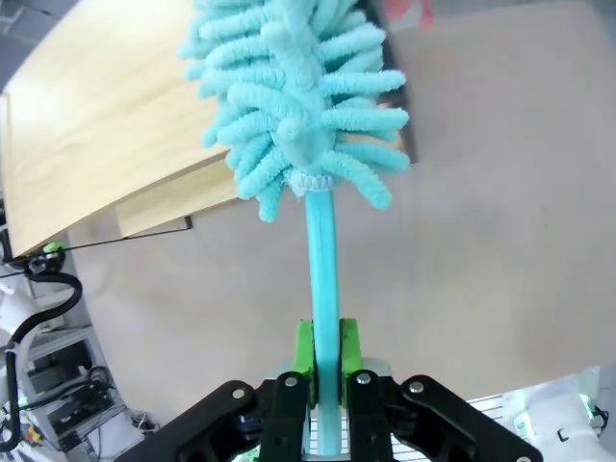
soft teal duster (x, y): [294, 95]
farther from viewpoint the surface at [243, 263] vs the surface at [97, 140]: The surface at [243, 263].
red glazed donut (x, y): Not visible.
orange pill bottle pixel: Not in frame.
